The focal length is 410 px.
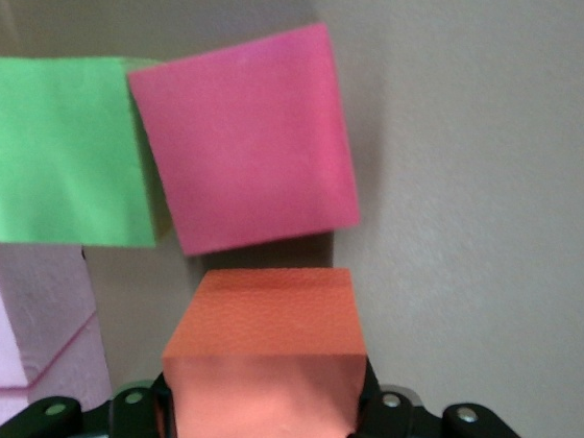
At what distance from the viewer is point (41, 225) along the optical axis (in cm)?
13.5

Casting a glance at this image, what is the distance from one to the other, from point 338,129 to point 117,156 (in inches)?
2.67

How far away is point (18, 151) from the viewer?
0.419ft

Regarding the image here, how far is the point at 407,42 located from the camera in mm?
158

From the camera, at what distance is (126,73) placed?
0.386 feet

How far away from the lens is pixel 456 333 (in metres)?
0.20

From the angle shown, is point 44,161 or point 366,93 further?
point 366,93

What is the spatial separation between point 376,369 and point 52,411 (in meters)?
0.15

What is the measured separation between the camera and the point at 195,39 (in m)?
0.17

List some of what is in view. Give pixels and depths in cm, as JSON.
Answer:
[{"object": "green block", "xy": [56, 149], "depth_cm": 12.6}, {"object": "pale pink block", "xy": [25, 321], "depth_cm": 16.2}, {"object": "orange block", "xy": [265, 358], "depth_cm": 11.3}, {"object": "red-pink block", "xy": [242, 139], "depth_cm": 11.9}]

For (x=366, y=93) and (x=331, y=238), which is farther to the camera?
(x=331, y=238)

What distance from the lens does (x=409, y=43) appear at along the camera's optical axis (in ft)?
0.52

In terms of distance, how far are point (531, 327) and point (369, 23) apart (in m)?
0.16

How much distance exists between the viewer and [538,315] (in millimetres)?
190

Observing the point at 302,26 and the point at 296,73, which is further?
the point at 302,26

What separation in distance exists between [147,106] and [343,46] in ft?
0.28

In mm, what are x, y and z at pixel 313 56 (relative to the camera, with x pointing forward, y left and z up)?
(109, -6, 44)

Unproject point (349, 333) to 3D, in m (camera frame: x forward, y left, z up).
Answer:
(0.122, -0.018, -0.035)
